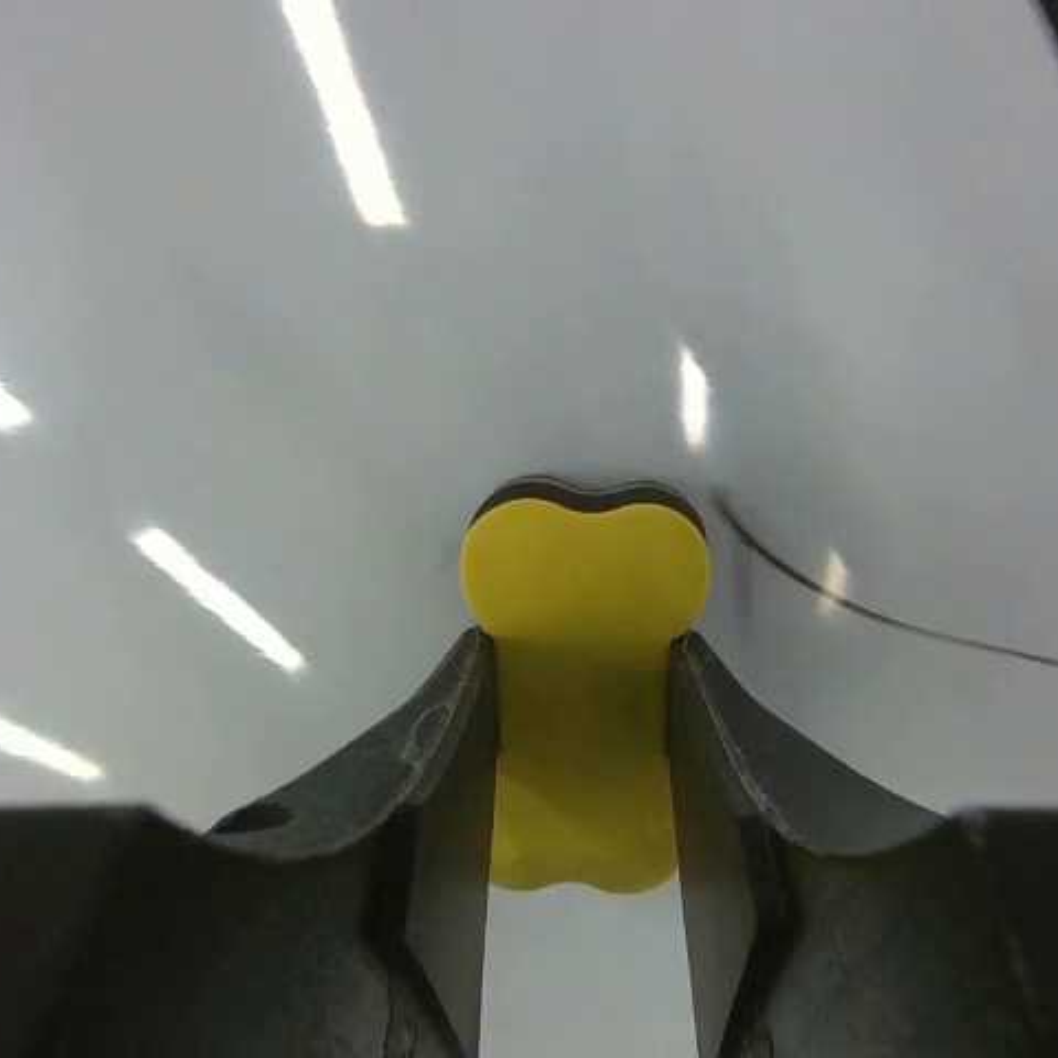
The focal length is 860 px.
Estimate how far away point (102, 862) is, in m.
0.033
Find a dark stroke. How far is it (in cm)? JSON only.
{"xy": [931, 633], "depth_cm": 15.5}
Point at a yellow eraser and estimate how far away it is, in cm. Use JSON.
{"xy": [583, 578], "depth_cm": 13.3}
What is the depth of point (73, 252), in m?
0.142
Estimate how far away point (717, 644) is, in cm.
15.5
